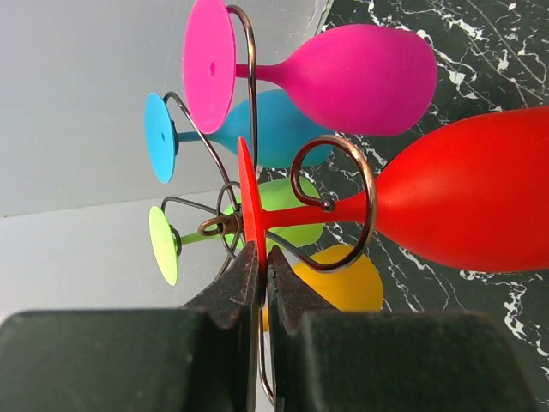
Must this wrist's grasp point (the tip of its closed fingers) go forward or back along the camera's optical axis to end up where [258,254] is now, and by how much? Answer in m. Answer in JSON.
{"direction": "back", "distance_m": 0.021}

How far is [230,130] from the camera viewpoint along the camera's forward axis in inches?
12.01

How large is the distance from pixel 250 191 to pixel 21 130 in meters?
0.51

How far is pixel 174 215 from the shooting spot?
70.2 centimetres

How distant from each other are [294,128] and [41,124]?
0.41 metres

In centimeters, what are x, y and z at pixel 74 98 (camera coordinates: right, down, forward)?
(-29.0, -16.4, 49.7)

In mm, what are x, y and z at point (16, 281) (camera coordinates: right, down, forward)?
(-384, 111, 508)

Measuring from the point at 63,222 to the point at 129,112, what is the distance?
237 mm

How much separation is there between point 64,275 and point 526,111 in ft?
2.00

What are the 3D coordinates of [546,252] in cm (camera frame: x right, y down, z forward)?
(12.0, 1.9, 14.3)

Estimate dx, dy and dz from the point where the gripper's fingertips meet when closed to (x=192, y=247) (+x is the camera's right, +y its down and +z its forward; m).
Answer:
(-0.147, 0.059, 0.514)

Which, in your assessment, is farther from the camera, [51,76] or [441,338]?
[51,76]

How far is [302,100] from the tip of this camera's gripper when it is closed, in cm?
12.4

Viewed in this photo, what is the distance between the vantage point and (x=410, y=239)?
0.16m

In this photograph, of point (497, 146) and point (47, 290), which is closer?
point (497, 146)

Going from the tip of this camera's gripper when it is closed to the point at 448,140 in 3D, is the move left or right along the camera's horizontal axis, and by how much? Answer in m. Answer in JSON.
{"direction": "right", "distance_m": 0.083}

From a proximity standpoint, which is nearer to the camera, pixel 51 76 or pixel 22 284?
pixel 51 76

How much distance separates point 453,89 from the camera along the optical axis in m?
0.40

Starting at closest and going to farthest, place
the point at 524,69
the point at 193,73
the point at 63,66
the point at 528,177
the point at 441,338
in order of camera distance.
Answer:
the point at 441,338, the point at 528,177, the point at 193,73, the point at 524,69, the point at 63,66

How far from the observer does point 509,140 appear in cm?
13.9

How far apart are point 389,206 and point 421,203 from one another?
13 millimetres

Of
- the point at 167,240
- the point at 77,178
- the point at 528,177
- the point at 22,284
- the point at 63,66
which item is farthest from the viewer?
the point at 77,178

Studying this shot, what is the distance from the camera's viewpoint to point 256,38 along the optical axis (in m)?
0.56

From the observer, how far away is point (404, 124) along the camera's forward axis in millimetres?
262

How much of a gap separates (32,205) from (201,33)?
1.794 ft

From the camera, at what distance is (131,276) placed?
0.58 meters

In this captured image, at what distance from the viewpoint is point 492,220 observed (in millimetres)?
139
